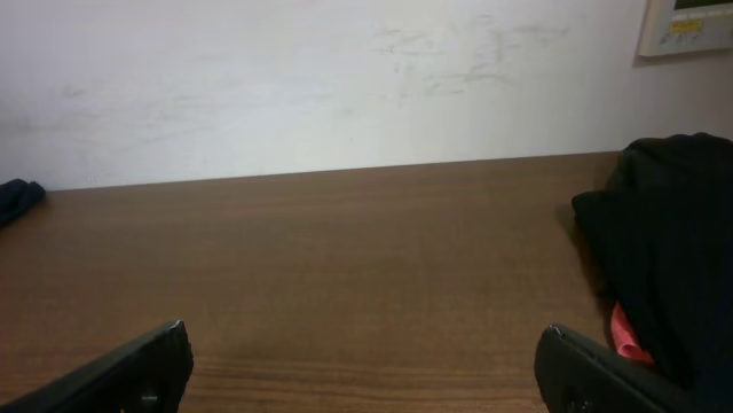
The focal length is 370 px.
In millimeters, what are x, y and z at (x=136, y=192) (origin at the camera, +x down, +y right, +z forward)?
(-23, -407, 663)

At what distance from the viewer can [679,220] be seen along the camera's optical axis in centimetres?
35.9

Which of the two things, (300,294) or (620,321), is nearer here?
(620,321)

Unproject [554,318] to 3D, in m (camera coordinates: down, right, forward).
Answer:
(0.095, 0.162, 0.311)

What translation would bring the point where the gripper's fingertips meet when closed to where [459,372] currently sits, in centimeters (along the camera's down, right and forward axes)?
(9.0, 7.3, 18.2)

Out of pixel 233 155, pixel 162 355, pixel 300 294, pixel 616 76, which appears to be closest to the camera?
pixel 162 355

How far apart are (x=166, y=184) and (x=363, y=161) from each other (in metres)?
0.37

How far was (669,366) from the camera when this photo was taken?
252 mm

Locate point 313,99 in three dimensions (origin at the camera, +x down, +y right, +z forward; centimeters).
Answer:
(-16.8, -7.9, 59.1)

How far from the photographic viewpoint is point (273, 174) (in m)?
0.66

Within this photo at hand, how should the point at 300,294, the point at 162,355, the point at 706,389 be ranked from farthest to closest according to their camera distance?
the point at 300,294
the point at 706,389
the point at 162,355

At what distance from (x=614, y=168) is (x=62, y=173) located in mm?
952

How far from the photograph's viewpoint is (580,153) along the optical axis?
0.60 m

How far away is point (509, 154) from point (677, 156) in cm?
21.7

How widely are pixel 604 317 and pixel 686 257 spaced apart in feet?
0.32

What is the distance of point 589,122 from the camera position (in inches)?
22.54

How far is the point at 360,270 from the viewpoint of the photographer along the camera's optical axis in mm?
399

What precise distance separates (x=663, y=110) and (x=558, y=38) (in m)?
0.20

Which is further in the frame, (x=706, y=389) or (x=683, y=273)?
(x=683, y=273)

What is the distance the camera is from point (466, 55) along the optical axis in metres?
0.54

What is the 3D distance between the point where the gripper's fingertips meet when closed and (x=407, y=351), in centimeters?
22.4

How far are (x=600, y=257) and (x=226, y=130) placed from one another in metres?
0.56

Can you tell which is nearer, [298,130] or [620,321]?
[620,321]

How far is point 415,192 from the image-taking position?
540 mm

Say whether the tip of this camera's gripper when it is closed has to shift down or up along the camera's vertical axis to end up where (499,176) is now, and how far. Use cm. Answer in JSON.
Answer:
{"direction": "up", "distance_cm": 7.8}

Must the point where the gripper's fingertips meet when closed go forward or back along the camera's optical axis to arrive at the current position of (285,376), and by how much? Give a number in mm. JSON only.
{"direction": "forward", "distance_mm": 197}

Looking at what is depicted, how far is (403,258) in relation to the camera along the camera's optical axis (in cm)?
40.6
